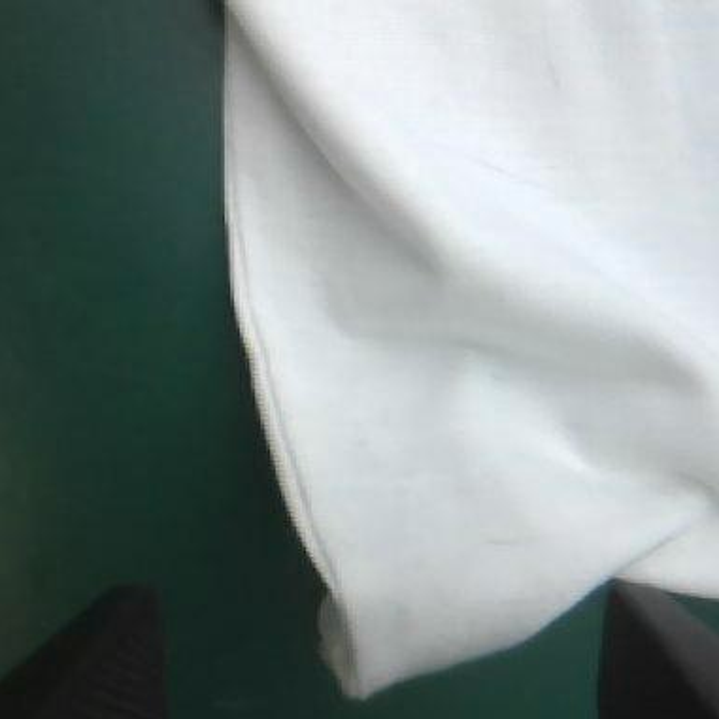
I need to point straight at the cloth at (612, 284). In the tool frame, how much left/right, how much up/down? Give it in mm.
right 48 millimeters, up 26 millimeters

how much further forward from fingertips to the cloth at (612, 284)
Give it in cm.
9.3 centimeters

